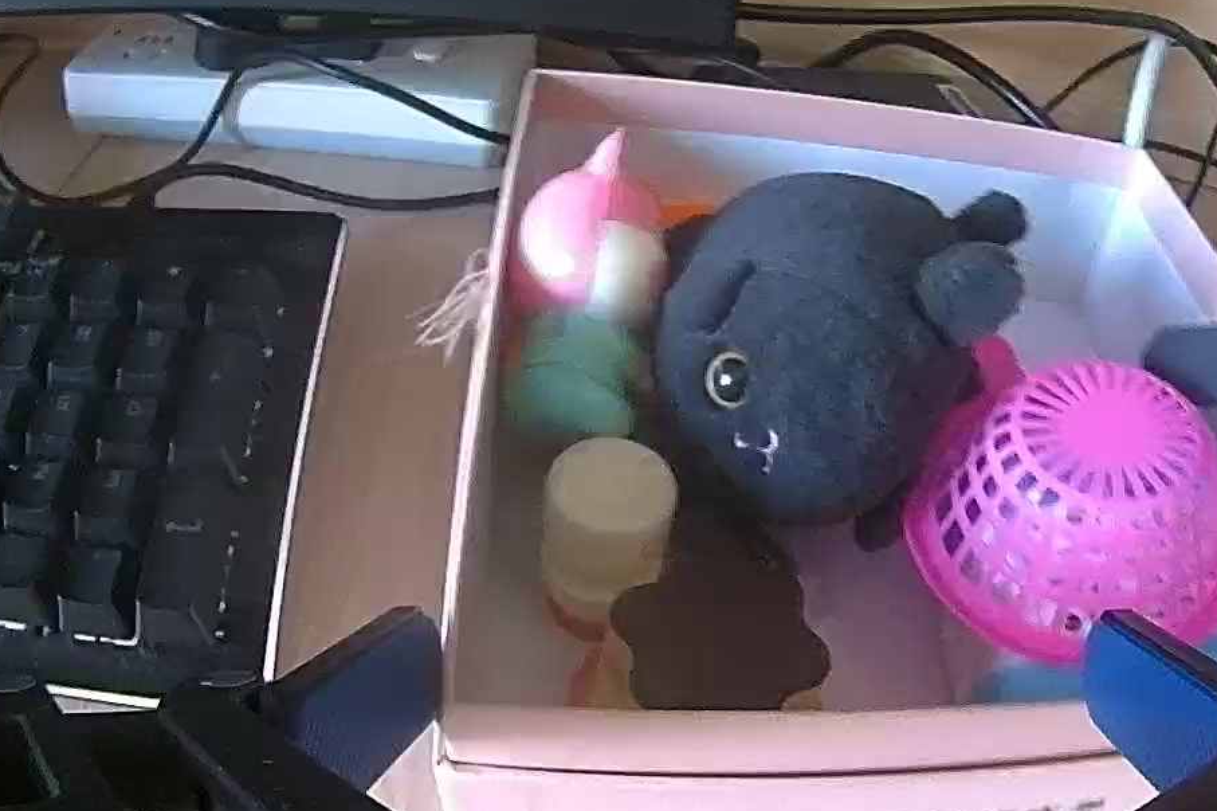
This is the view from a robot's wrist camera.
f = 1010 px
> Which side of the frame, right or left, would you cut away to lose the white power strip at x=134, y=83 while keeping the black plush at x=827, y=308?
left
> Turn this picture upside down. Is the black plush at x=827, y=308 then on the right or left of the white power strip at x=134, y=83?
left
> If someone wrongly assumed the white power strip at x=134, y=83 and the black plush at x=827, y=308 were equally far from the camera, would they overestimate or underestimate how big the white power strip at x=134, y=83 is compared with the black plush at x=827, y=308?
underestimate
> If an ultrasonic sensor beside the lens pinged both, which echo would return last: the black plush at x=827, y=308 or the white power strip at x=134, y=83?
the white power strip
